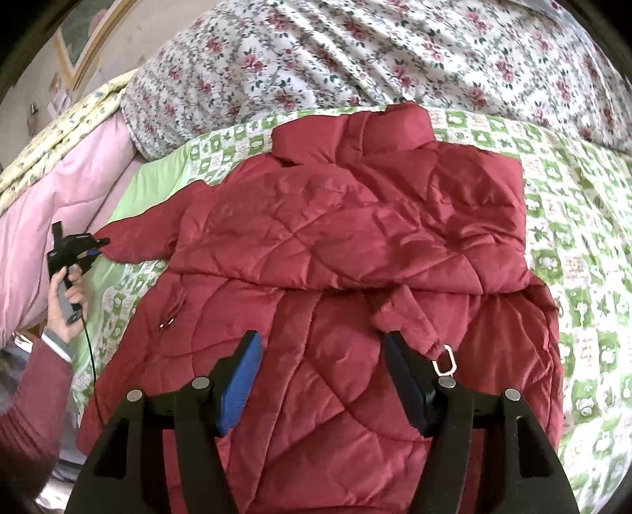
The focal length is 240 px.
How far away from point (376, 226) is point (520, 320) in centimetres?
15.1

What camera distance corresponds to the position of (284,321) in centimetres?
21.4

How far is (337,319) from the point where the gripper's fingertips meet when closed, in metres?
0.07

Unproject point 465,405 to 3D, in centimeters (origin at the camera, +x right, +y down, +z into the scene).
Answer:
(4.5, 4.2, 5.7)

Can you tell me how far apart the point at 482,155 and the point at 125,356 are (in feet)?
1.56

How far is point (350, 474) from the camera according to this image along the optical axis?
0.12 m

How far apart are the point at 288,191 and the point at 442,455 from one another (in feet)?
0.87

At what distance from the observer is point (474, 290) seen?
0.532 ft

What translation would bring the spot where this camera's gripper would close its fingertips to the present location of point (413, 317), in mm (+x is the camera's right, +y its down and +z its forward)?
(65, -3, 33)

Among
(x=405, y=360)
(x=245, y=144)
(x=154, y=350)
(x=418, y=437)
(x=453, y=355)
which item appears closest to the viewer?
(x=405, y=360)

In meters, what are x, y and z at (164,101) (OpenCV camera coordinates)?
(-0.407, -0.442, 0.420)

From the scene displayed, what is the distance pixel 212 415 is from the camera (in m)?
0.06

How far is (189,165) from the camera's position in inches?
21.11

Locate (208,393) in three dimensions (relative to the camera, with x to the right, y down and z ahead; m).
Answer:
(-0.037, 0.041, 0.067)

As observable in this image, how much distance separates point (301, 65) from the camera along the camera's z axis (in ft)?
1.08

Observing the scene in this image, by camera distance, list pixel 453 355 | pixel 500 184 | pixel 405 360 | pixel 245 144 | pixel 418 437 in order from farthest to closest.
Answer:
pixel 245 144 > pixel 500 184 > pixel 453 355 > pixel 418 437 > pixel 405 360

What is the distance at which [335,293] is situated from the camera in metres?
0.21

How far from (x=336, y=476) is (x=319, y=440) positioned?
0.099ft

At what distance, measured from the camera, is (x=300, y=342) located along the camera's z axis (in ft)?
0.64

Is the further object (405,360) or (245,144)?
(245,144)

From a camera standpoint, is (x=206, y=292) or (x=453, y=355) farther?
(x=206, y=292)

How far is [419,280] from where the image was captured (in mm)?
174

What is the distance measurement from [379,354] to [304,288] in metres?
0.09

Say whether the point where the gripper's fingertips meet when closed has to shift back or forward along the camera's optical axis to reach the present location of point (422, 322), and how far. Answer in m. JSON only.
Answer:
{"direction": "forward", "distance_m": 0.030}

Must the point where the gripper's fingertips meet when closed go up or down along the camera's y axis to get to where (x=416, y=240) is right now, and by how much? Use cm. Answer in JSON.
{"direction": "up", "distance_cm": 6.3}

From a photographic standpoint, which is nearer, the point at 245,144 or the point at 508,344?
the point at 508,344

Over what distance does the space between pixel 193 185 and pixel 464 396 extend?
47.9 centimetres
